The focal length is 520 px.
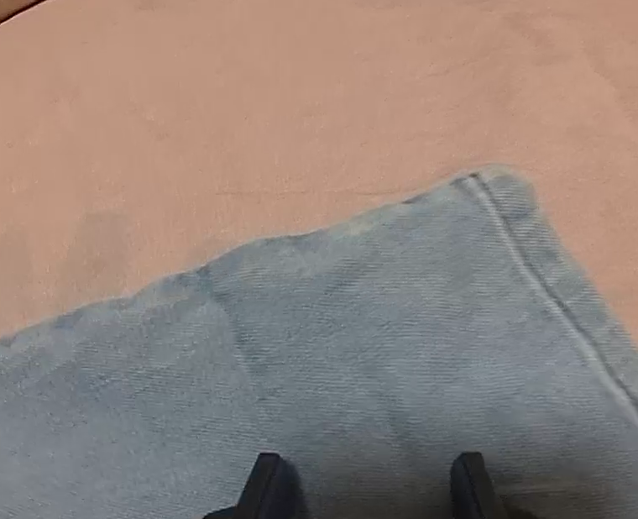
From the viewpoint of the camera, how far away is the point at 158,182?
20.0cm

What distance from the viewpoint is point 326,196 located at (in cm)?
17.9

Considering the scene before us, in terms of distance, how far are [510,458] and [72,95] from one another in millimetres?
292

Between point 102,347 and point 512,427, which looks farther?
point 102,347

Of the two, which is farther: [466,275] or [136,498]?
[466,275]

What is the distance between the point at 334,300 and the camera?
0.15 metres

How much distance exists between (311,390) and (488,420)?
0.05 meters

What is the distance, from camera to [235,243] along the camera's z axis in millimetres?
170

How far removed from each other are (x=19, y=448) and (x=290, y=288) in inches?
3.94

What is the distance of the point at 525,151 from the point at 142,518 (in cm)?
18.0

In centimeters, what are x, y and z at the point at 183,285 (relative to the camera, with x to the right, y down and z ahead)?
(-4.4, 0.7, 16.2)

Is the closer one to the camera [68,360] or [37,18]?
[68,360]

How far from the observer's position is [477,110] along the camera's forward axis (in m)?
0.20

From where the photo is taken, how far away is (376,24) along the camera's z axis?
262 millimetres

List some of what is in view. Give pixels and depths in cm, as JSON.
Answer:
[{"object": "hemmed cuff", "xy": [630, 395], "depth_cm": 12.0}]

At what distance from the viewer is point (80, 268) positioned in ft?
0.58

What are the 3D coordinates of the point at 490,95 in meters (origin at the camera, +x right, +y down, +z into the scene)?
(0.073, -0.074, 0.211)

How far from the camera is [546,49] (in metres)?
0.24
